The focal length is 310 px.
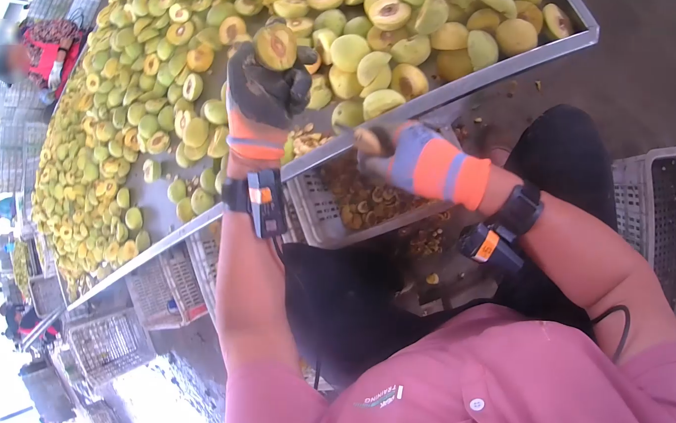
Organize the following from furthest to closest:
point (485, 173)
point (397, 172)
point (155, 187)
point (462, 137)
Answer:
point (462, 137) → point (155, 187) → point (397, 172) → point (485, 173)

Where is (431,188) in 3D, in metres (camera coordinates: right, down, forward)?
(0.091, -0.022, 0.287)

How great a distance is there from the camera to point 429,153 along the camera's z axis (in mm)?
288

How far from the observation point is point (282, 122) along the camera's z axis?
1.110ft

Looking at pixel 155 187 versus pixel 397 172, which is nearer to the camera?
pixel 397 172

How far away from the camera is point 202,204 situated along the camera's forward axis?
0.57 metres

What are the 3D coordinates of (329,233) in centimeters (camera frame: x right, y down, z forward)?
(-2.0, 5.1, 69.6)

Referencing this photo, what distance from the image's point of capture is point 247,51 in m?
0.28

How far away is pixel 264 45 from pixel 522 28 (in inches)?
12.74

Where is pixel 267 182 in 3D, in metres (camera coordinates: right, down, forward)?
(-0.068, -0.028, 0.289)

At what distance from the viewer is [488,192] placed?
0.850ft

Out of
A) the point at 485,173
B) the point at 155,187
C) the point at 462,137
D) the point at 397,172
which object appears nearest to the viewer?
the point at 485,173

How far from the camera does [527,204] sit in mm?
244

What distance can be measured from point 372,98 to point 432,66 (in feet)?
0.37

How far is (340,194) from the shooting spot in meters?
0.80

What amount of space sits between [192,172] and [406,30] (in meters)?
0.51

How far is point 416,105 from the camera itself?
0.36 m

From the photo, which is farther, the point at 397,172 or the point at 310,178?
the point at 310,178

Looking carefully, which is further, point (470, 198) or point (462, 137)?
point (462, 137)

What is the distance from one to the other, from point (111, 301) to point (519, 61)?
2461 mm

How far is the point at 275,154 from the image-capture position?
332mm

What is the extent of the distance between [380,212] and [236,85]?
53.7 centimetres

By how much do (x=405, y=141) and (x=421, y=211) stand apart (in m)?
0.30
